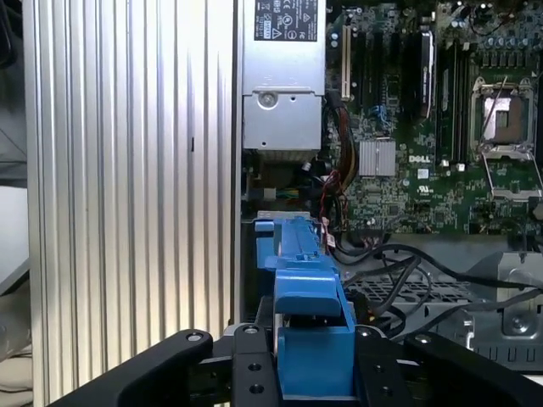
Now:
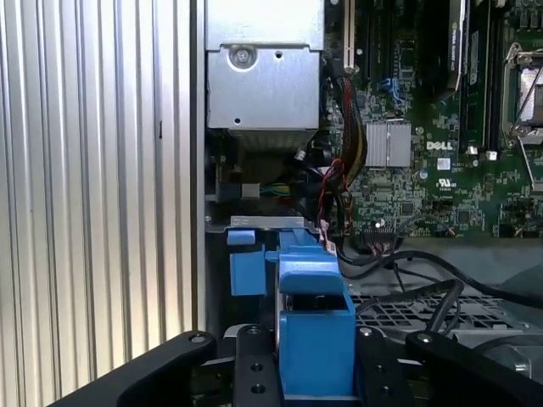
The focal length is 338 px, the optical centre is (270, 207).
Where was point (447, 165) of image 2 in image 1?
[426, 175]
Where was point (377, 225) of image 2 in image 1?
[368, 223]
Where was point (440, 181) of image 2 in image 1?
[420, 187]
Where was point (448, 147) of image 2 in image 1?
[426, 160]
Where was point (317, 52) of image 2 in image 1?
[320, 96]
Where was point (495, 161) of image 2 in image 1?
[464, 172]
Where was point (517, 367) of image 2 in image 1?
[465, 323]
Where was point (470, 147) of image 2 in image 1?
[443, 160]
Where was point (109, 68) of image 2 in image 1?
[153, 94]
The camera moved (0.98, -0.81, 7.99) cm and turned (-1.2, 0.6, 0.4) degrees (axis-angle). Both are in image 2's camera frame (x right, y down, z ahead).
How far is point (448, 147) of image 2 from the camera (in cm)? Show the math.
Match in image 1: (426, 160)
Lens distortion: small
Corrected for the turn = (426, 160) rotated by (1.2, -0.6, -0.4) degrees = (422, 152)
Disparity in x = 422 - 448 = -26 px
Pixels from centre = 422 - 270 = 152 px
Depth = (focal length * move right - pixels from centre * move ahead) / disparity = (338 * 0.98 - 152 * 7.99) / (-26) = (331.24 - 1214.48) / (-26) = -883.24 / (-26) = 34.0 cm
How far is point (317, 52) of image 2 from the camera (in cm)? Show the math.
Match in image 1: (320, 96)
Lens distortion: small
Corrected for the turn = (320, 96) rotated by (1.2, -0.6, -0.4) degrees = (316, 88)
Disparity in y = 88 - 52 = 36 px
Pixels from centre = 88 - 207 = -119 px
Depth = (focal length * move down - pixels from centre * move ahead) / disparity = (338 * (-0.81) - (-119) * 7.99) / 36 = (-273.78 - (-950.81)) / 36 = 677.03 / 36 = 18.8 cm
